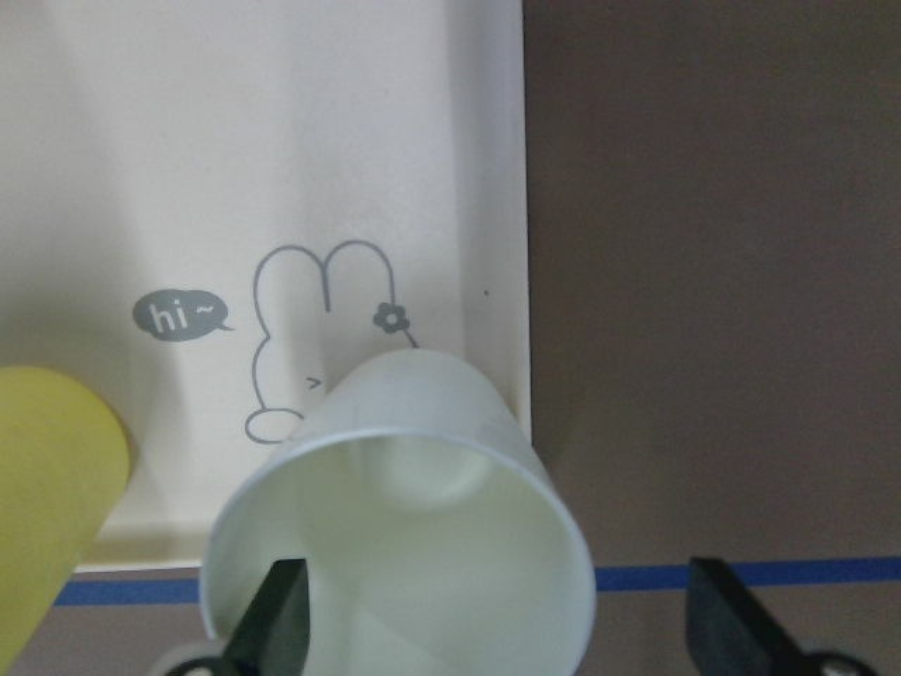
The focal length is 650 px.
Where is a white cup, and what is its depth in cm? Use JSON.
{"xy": [417, 503], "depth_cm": 21.8}
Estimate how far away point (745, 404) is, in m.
0.21
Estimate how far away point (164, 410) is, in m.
0.21
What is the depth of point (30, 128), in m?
0.18
